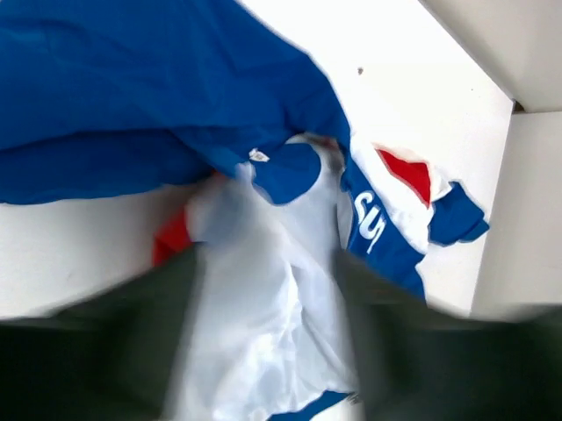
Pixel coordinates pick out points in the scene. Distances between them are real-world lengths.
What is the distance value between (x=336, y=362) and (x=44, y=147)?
1.273 feet

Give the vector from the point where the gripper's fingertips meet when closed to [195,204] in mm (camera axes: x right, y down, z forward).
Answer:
(-72, -25, 165)

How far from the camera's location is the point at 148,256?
1.007 feet

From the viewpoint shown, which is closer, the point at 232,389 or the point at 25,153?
the point at 25,153

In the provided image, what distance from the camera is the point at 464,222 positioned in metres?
0.576

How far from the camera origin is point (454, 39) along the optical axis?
1.901 ft

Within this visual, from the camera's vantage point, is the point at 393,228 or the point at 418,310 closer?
the point at 418,310

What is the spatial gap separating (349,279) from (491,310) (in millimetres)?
894

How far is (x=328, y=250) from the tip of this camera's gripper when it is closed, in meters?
0.279

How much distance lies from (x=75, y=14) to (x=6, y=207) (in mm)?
145

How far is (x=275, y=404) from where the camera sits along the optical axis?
0.409 m

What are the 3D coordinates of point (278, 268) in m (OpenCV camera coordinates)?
(-0.002, 0.048, 0.303)

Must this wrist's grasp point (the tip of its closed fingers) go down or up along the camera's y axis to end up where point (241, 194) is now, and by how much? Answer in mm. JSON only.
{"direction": "up", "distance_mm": 34}

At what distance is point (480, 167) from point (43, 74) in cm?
74.9

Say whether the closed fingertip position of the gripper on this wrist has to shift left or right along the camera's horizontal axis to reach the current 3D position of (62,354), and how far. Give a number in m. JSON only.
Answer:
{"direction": "left", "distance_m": 0.028}

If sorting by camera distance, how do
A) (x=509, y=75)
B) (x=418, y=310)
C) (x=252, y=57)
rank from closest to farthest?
(x=418, y=310) → (x=252, y=57) → (x=509, y=75)

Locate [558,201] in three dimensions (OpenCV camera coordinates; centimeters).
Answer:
(61.2, -2.8, 75.3)

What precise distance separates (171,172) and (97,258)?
0.308 ft

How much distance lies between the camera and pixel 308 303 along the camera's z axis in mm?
364

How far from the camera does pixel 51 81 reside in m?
0.240

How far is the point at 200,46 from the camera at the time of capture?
285 mm

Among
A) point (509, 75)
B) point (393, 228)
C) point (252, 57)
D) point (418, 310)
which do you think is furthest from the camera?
point (509, 75)

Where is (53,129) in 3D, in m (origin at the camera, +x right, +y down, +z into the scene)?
(-0.161, -0.060, 0.241)

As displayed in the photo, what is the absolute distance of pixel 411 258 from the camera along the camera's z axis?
51.6 cm

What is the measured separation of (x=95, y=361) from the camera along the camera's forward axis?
0.062m

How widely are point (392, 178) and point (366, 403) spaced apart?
0.387m

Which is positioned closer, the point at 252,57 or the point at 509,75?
the point at 252,57
